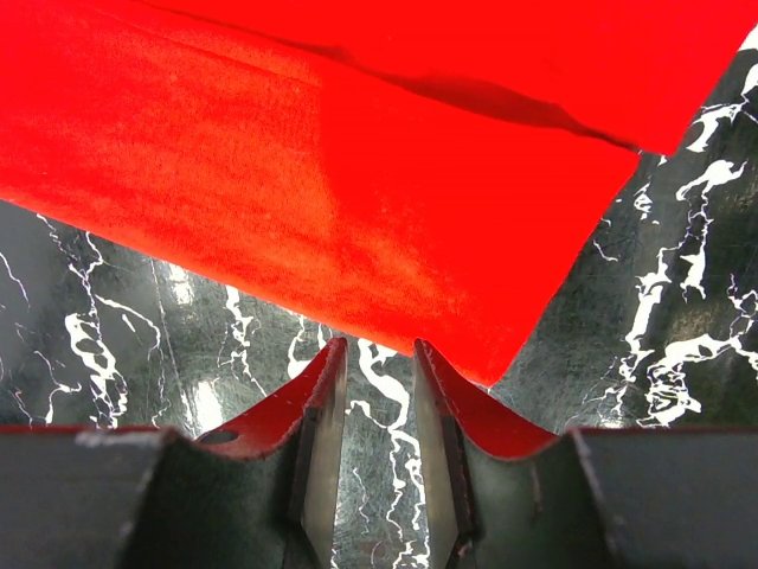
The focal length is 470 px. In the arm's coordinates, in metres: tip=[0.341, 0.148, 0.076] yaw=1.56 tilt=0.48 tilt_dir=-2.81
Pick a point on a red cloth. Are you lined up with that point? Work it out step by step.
Red cloth: at (400, 174)
Where the gripper would land: (404, 273)
Gap right in the picture ≈ -0.002 m
Gap up in the picture ≈ 0.045 m
Picture right, in the arm's axes = (cos(yaw), sin(yaw)) = (cos(1.56), sin(1.56)) = (0.011, 1.000)
Picture up, in the arm's axes = (-sin(yaw), cos(yaw)) = (-1.000, 0.011)
Move = gap right × picture right + gap up × picture up = -0.002 × (0.011, 1.000) + 0.045 × (-1.000, 0.011) = (-0.045, -0.002) m
New position = tip + move = (0.341, 0.148) + (-0.045, -0.002) = (0.296, 0.146) m
Length of the move = √((-0.045)² + (-0.002)²) = 0.045 m
Lined up (within 0.02 m)? 0.045 ≥ 0.02, so no
